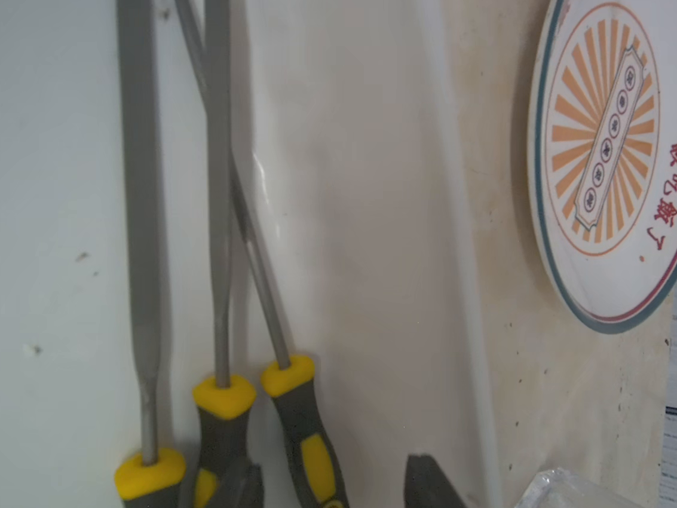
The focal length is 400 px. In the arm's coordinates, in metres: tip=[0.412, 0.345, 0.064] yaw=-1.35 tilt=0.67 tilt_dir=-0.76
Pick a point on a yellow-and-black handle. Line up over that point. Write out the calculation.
Yellow-and-black handle: pixel (315, 468)
Going straight down, the gripper lands at: (286, 401)
Gap right in the picture ≈ 0.008 m
Gap up in the picture ≈ -0.021 m
Picture right, in the arm's axes = (cos(yaw), sin(yaw)) = (cos(-1.35), sin(-1.35)) = (0.219, -0.976)
Picture up, in the arm's axes = (-sin(yaw), cos(yaw)) = (0.976, 0.219)
Move = gap right × picture right + gap up × picture up = 0.008 × (0.219, -0.976) + (-0.021) × (0.976, 0.219) = (-0.019, -0.012) m
New position = tip + move = (0.412, 0.345) + (-0.019, -0.012) = (0.393, 0.333) m
Distance to move = √((-0.019)² + (-0.012)²) = 0.022 m
Already lined up (within 0.02 m)? 0.022 ≥ 0.02, so no
